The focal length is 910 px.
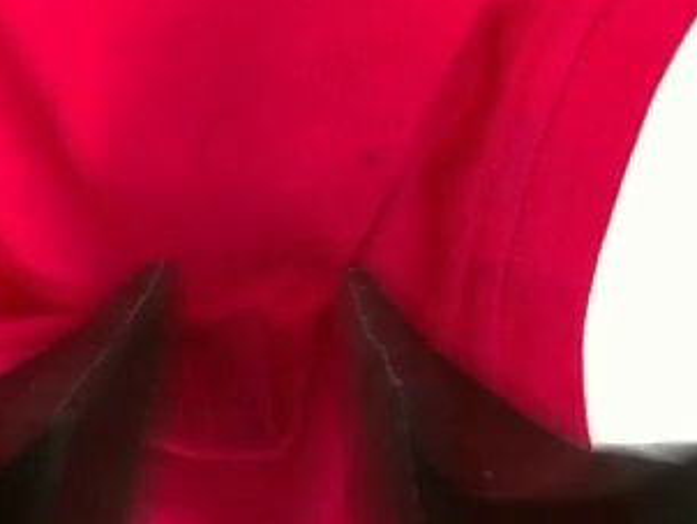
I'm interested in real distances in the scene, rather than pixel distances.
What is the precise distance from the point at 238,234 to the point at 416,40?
48mm

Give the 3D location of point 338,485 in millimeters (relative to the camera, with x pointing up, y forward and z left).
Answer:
(-41, 172, 2)

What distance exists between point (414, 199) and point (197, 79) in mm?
45

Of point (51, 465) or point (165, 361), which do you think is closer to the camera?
point (51, 465)

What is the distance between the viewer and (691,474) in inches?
1.45

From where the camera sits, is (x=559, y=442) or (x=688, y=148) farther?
(x=688, y=148)

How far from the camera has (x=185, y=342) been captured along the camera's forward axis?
0.167 metres

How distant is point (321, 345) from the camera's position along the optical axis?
17.0 cm

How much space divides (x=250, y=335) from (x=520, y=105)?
6.4 cm

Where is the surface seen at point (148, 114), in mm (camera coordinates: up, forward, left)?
(27, 161, 36)

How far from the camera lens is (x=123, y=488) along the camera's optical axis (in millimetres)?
109

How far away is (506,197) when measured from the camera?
0.160m

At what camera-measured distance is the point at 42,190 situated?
0.161 meters

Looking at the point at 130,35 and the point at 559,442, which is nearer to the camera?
the point at 559,442

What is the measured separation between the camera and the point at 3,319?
6.42 inches

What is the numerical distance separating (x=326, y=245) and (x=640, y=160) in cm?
5.9

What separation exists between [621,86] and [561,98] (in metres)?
0.011

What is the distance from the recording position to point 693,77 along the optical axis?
0.163 m

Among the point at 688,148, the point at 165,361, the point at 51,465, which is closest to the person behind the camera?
the point at 51,465

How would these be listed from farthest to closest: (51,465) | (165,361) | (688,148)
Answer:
1. (688,148)
2. (165,361)
3. (51,465)

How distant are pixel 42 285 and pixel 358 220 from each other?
5.9 centimetres

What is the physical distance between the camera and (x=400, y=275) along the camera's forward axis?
6.63 inches

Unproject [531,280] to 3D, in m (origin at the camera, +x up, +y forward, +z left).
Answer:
(-0.003, 0.164, -0.032)
